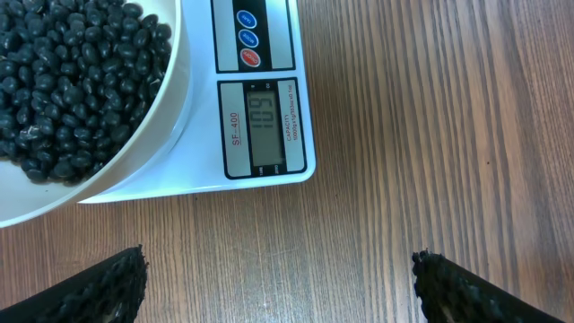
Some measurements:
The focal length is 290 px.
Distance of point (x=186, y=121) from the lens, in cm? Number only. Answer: 19.6
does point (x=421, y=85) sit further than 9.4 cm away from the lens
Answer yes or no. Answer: yes
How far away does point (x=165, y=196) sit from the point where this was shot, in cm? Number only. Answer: 21.4
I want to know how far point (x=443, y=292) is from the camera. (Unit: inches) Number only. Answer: 3.3
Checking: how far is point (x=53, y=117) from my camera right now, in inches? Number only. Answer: 6.2
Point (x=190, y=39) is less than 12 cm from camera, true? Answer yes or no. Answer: no
